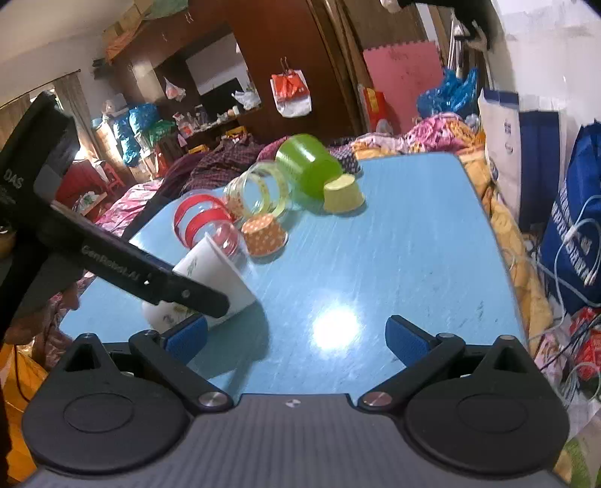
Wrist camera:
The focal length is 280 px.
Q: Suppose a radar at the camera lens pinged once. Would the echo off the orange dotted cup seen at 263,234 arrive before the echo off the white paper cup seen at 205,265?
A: no
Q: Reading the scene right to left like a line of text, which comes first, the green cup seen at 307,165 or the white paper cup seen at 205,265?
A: the green cup
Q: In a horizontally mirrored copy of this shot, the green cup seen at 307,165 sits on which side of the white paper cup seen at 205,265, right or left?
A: left
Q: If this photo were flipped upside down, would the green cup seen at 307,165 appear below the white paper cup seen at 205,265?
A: yes
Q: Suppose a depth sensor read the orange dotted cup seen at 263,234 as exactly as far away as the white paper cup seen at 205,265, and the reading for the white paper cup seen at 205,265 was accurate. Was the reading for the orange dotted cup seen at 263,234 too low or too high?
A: too low
